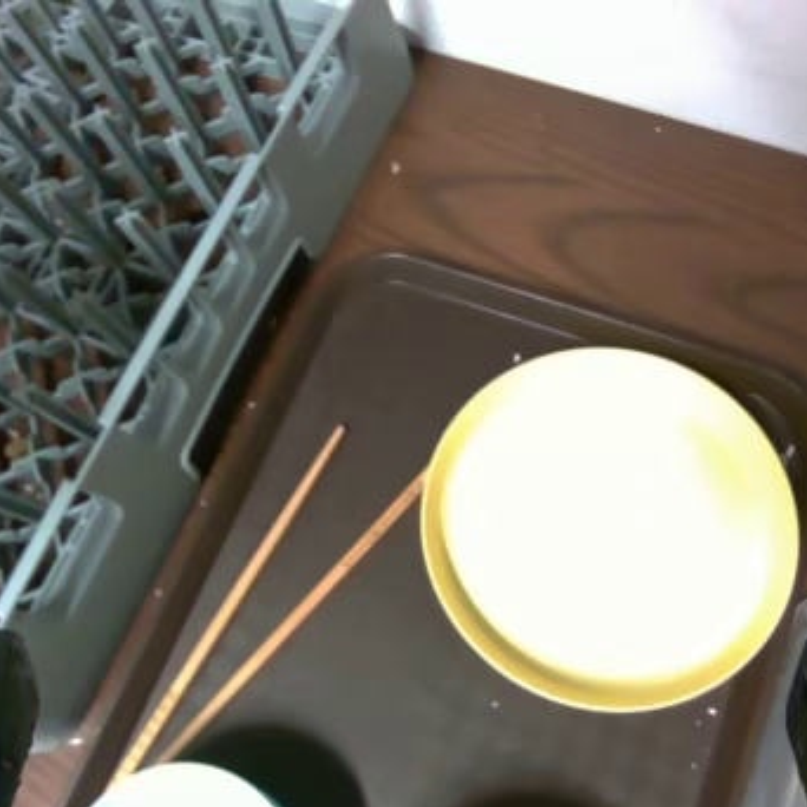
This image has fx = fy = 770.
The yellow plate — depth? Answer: 40.4 centimeters
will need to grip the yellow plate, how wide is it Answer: 18.6 centimeters
